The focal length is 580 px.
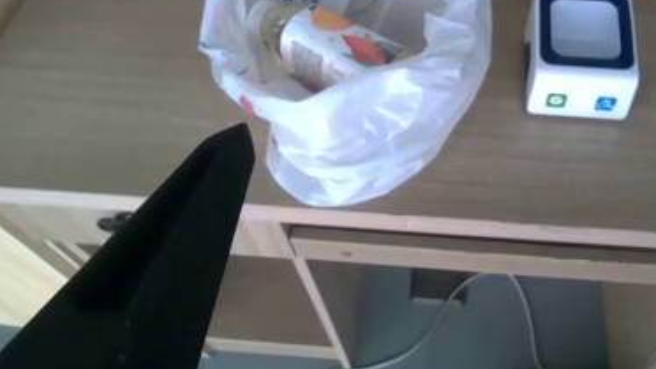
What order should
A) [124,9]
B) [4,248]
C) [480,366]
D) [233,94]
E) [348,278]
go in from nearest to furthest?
[233,94] < [124,9] < [4,248] < [348,278] < [480,366]

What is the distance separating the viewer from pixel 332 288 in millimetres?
869

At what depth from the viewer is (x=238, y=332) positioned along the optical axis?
1088mm

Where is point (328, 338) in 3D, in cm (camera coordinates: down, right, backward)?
(27.1, 0.4, -106.1)

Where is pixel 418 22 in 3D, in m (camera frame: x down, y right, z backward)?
(-0.168, 0.094, -0.603)

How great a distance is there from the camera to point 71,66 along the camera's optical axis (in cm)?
63.4

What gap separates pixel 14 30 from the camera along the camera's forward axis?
0.670 metres

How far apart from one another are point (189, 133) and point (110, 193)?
0.085m

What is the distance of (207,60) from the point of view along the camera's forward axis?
2.028ft

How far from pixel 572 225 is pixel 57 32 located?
0.554 meters

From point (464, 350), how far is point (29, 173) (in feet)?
2.720

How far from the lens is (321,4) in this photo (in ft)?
1.986

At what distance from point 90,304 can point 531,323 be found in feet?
3.777

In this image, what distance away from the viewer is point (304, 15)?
0.546 metres

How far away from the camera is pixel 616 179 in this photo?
19.30 inches

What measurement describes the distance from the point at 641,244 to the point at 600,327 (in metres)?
0.722

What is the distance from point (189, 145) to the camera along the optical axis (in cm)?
56.1

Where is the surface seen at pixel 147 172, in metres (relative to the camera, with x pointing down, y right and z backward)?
(-0.011, -0.157, -0.552)

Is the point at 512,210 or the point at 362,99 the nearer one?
the point at 362,99

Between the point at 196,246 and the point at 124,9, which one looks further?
the point at 124,9

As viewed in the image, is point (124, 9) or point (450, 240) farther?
point (124, 9)

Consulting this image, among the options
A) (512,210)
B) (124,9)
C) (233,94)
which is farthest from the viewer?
(124,9)

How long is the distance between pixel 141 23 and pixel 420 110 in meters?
0.357
